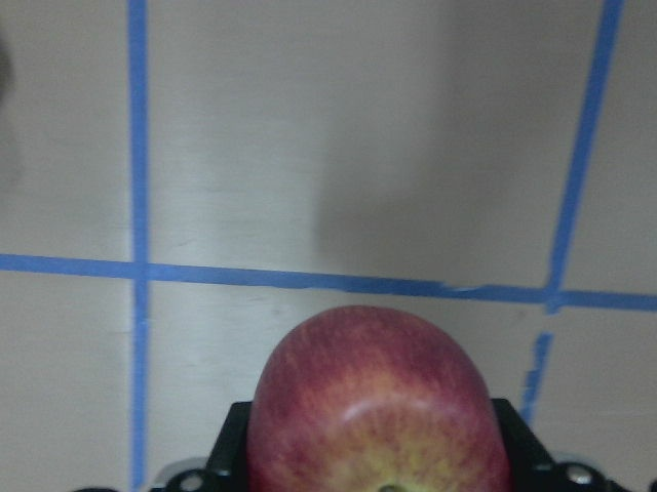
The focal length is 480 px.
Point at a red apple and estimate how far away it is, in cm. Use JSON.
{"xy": [373, 404], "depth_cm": 11.5}
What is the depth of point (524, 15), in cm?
23.7
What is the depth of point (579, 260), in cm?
26.8
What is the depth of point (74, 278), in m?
0.277
